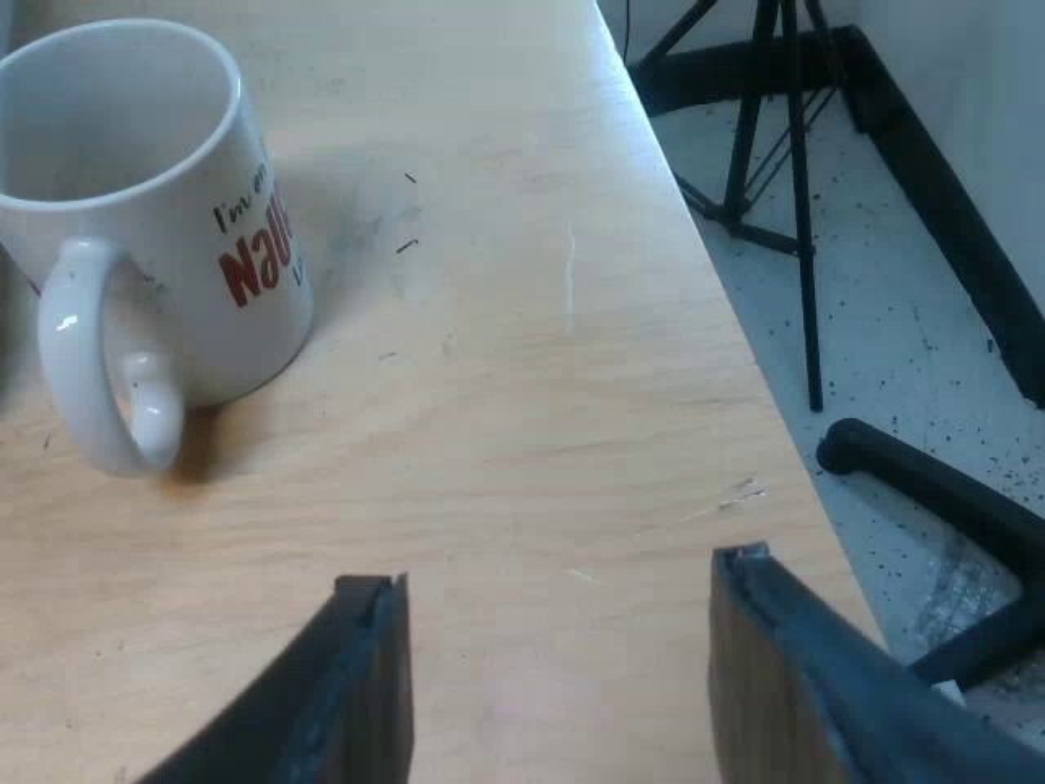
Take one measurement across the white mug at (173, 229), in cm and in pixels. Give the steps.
True size ≈ 7.4 cm
Edge pixels: (30, 277), (278, 195)
Size in the image = √((278 - 30)² + (277 - 195)²) = 261 px
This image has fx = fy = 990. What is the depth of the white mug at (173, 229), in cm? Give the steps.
Distance from the camera = focal length · true size / size in the image = 990 · 7.4 / 261 = 28.1 cm
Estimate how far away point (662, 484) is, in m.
0.319
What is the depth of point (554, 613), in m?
0.294
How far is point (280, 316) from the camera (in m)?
0.331
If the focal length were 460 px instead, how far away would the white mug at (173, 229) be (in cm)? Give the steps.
Distance from the camera = focal length · true size / size in the image = 460 · 7.4 / 261 = 13.0 cm
